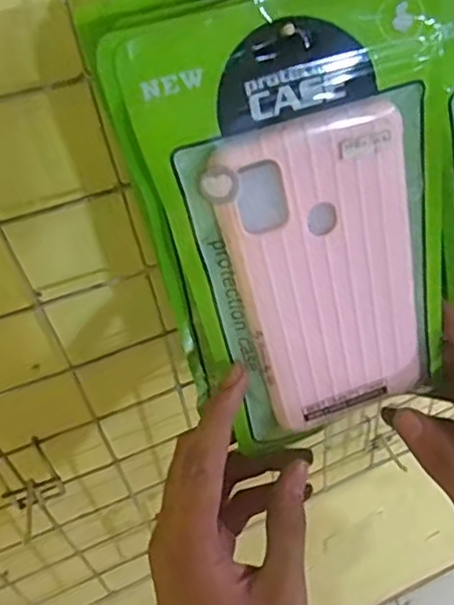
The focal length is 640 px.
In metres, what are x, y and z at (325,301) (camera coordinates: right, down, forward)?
(0.043, -0.001, 0.277)

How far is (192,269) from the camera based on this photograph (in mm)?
260

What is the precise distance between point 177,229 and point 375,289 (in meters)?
0.092

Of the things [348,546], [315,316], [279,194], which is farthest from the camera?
[348,546]

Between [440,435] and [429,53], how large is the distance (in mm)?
168

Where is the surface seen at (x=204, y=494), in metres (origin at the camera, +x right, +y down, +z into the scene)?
(-0.009, 0.082, 0.281)

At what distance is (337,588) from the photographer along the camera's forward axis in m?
1.340

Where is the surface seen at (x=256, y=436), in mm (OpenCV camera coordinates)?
(15, 66, 320)

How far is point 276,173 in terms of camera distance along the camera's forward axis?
0.234m

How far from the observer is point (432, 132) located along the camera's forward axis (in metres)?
0.247

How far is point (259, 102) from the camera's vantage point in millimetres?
222

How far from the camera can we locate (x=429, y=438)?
0.295 metres

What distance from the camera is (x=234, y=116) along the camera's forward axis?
0.222 metres

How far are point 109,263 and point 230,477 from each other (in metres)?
0.131

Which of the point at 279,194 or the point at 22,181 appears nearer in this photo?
the point at 279,194

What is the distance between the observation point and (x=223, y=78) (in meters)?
0.217

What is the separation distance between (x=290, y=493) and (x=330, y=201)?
143 millimetres

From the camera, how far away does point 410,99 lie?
234 mm

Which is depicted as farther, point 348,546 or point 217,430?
point 348,546

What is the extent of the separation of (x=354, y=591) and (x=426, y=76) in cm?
131.0

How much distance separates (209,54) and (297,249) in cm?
8.3

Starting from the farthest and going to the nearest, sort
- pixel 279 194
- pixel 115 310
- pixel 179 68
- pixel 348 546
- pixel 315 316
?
pixel 348 546
pixel 115 310
pixel 315 316
pixel 279 194
pixel 179 68

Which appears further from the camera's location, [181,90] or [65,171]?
[65,171]
